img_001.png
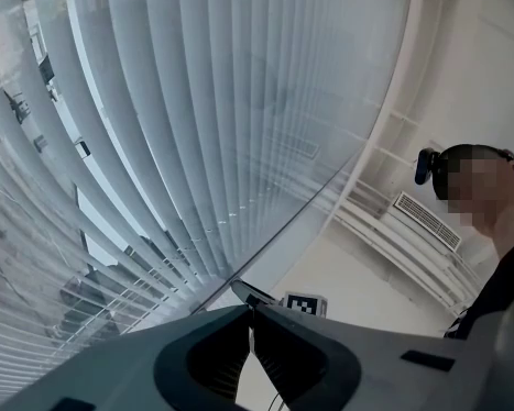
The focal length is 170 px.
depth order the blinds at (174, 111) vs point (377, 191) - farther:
point (377, 191)
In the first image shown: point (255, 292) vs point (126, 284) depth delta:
6.4 inches
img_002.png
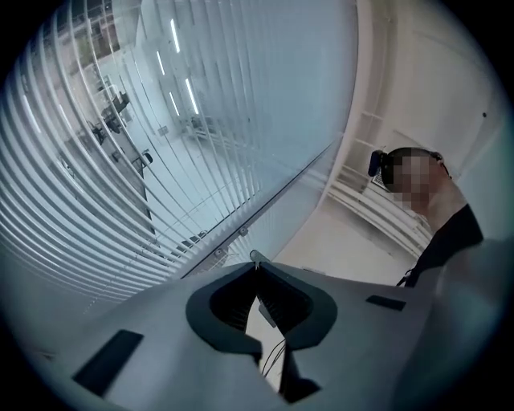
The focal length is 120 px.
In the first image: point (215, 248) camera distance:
9.2 inches
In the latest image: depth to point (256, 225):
17.5 inches
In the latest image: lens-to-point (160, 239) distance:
7.6 inches
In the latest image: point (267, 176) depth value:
13.4 inches
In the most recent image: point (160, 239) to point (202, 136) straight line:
8.0 inches
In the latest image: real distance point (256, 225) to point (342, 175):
75.1 inches
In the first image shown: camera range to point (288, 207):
15.2 inches
